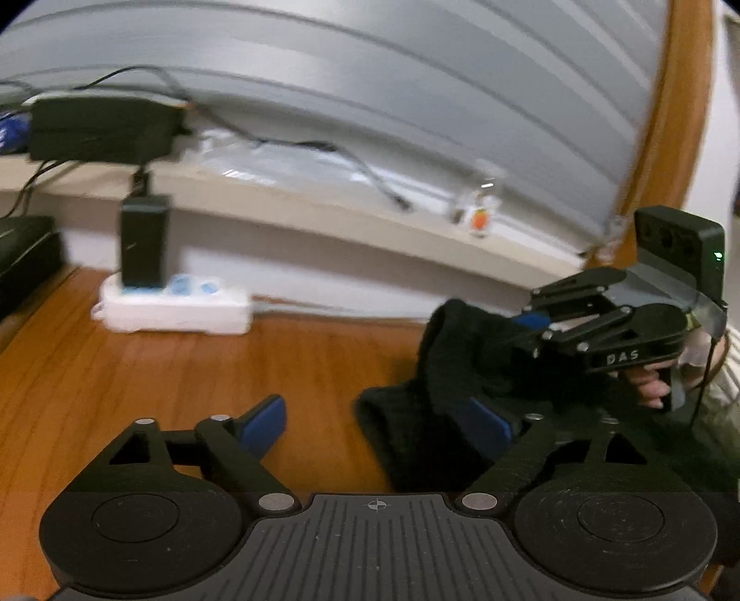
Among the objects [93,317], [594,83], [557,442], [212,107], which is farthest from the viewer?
[594,83]

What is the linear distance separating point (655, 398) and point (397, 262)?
29.2 centimetres

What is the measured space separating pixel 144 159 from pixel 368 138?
0.240 m

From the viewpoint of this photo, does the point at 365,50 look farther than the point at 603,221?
No

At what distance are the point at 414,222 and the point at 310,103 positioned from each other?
0.172 meters

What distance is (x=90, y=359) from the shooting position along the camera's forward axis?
18.0 cm

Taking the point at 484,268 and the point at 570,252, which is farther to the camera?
the point at 570,252

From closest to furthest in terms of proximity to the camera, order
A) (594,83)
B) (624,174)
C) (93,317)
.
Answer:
(93,317) → (594,83) → (624,174)

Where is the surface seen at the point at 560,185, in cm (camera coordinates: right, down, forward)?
(27.6, -19.2, 44.2)

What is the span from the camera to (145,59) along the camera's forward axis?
9.00 inches

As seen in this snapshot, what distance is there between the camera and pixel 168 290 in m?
0.234

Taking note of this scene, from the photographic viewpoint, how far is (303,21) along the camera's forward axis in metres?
0.261

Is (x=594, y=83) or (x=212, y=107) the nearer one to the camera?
(x=212, y=107)

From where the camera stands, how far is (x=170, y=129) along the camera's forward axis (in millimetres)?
246

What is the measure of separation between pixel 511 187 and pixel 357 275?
0.248 meters

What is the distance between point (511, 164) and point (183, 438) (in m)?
0.465

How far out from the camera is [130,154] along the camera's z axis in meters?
0.202

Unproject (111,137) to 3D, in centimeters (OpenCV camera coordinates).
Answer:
(-21.3, -14.1, 18.7)

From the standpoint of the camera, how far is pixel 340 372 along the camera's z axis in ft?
0.901

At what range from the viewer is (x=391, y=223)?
29.2cm

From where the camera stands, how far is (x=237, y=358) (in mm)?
245

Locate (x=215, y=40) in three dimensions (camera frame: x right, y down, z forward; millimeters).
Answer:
(-169, -285, 245)

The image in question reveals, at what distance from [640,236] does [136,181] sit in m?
0.400
